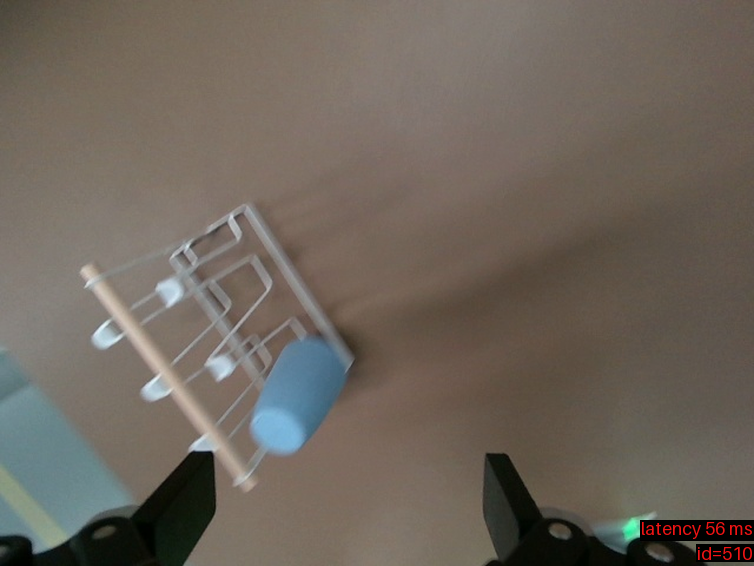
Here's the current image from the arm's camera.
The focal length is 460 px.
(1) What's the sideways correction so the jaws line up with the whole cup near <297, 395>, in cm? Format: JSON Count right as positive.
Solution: {"right_cm": -7.3}
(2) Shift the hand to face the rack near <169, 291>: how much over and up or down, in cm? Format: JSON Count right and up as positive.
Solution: {"right_cm": -17.3, "up_cm": 3.9}
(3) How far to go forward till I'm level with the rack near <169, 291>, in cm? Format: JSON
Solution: {"estimate_cm": 23.3}
